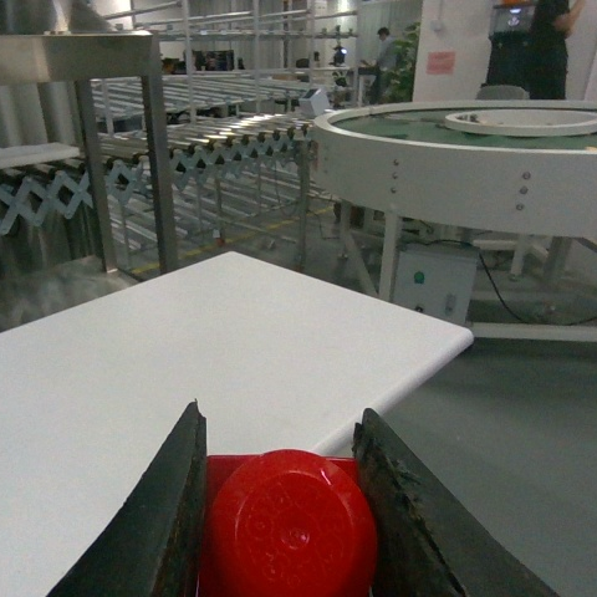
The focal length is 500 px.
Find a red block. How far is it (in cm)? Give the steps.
Pixel: (287, 529)
Opposite edges: (205, 523), (374, 523)
Size in pixels = 374 - 205 = 169 px
True size ~ 2.6 cm
Distance from the camera = focal length * true size / size in pixels = 500 * 2.6 / 169 = 7.7 cm
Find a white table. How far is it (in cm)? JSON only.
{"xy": [141, 361], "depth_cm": 65.1}
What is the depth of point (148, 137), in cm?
119.4
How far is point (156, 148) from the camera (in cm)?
118.8
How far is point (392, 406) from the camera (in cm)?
56.5
